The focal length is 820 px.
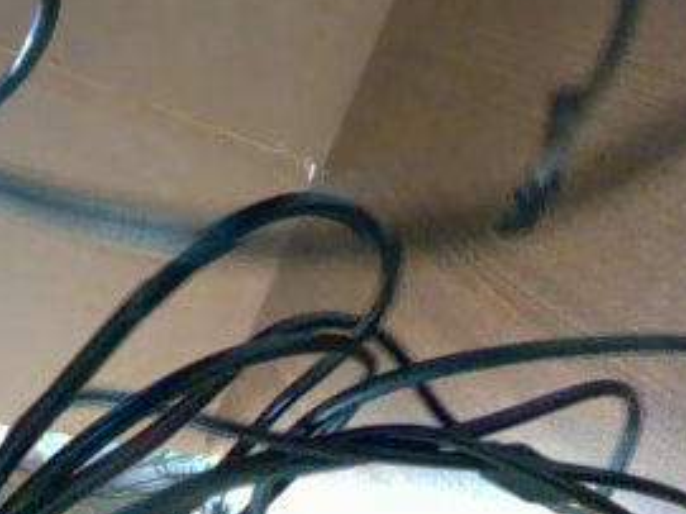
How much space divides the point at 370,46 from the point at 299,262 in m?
0.261

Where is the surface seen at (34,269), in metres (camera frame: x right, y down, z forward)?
(-0.340, 0.014, 0.889)

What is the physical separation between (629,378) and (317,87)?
21.09 inches

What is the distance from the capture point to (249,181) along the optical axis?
952 mm

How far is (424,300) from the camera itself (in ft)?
2.433

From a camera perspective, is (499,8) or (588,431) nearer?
(588,431)

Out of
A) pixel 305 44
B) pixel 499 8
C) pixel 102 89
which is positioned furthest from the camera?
pixel 305 44

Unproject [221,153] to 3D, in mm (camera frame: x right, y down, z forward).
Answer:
(-138, -117, 927)

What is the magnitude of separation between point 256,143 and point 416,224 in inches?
9.83

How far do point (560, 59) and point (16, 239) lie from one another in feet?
1.901

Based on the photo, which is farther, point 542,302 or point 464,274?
point 464,274

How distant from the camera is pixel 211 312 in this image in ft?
3.272

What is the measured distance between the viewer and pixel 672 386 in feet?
1.659

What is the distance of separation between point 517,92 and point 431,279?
177 mm

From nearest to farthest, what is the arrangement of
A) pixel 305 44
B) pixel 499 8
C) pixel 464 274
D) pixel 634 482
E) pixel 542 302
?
pixel 634 482, pixel 542 302, pixel 464 274, pixel 499 8, pixel 305 44

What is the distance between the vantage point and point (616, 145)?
0.598 m

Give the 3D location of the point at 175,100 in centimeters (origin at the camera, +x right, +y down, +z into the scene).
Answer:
(-18.1, -16.9, 88.3)

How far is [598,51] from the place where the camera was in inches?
25.19

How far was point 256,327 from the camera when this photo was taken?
1012 millimetres

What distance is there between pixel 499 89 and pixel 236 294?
428 mm

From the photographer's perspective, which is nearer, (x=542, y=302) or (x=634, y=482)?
(x=634, y=482)

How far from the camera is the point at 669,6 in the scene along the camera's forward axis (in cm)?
59.1

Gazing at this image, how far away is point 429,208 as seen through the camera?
2.532ft
